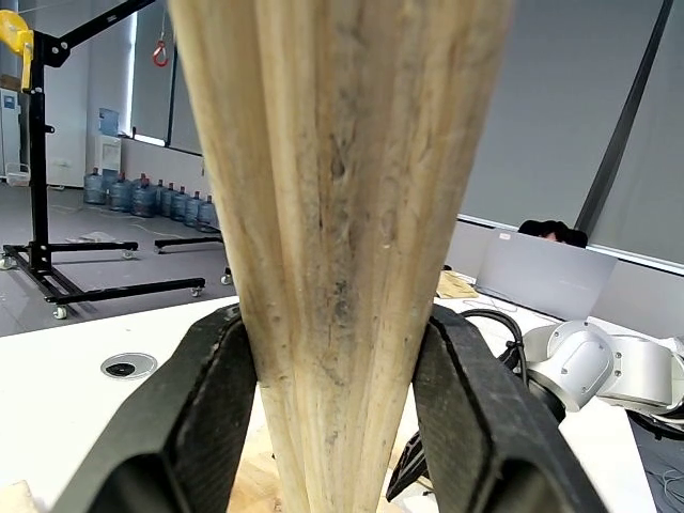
depth of the surface at (285, 436):
3.8 inches
the surface at (324, 393) to the surface at (371, 399) dist:
0.5 inches
excess range of the surface at (66, 336) relative to the surface at (324, 393):
12.6 inches
sensor-to-surface at (39, 484) distance:
9.3 inches
range offset the surface at (371, 399) behind the surface at (165, 376):
0.9 inches
the surface at (383, 376) depth:
3.1 inches
dist the surface at (383, 376) to the surface at (39, 484):
12.3 inches
